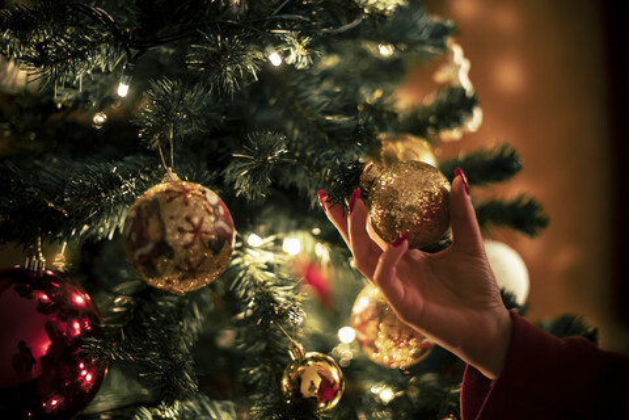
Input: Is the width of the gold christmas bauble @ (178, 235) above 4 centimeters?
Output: Yes.
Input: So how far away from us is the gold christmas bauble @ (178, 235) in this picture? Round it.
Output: About 37 centimeters.
